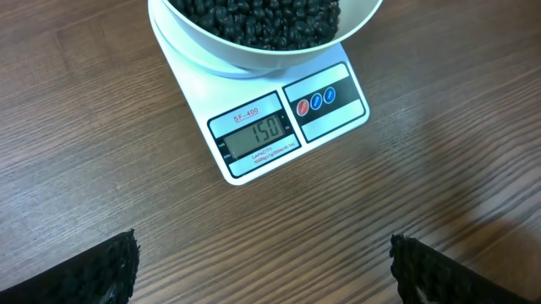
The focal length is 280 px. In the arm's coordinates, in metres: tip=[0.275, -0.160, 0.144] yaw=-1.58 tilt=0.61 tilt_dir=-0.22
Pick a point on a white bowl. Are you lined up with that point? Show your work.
White bowl: at (243, 56)
Where the gripper would land, going straight down: (245, 212)
Offset right in the picture ≈ -0.009 m
Offset up in the picture ≈ 0.105 m
Picture right, in the arm's axes = (cos(yaw), sin(yaw)) = (cos(-1.58), sin(-1.58)) = (-0.009, -1.000)
Picture up, in the arm's axes = (-sin(yaw), cos(yaw)) = (1.000, -0.009)
Move = offset right · picture right + offset up · picture up = -0.009 · (-0.009, -1.000) + 0.105 · (1.000, -0.009) = (0.105, 0.008) m
Goal = tip + move = (0.275, -0.160) + (0.105, 0.008) = (0.380, -0.152) m
Length of the move = √(0.105² + 0.008²) = 0.105 m
Lined up (within 0.02 m)? 0.105 ≥ 0.02, so no
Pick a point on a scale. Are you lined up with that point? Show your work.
Scale: at (271, 113)
Where the gripper would land, going straight down: (245, 212)
Offset right in the picture ≈ 0.020 m
Offset up in the picture ≈ 0.088 m
Picture right, in the arm's axes = (cos(yaw), sin(yaw)) = (cos(-1.58), sin(-1.58)) = (-0.009, -1.000)
Picture up, in the arm's axes = (-sin(yaw), cos(yaw)) = (1.000, -0.009)
Move = offset right · picture right + offset up · picture up = 0.020 · (-0.009, -1.000) + 0.088 · (1.000, -0.009) = (0.088, -0.021) m
Goal = tip + move = (0.275, -0.160) + (0.088, -0.021) = (0.363, -0.181) m
Length of the move = √(0.088² + (-0.021)²) = 0.090 m
Lined up (within 0.02 m)? 0.090 ≥ 0.02, so no
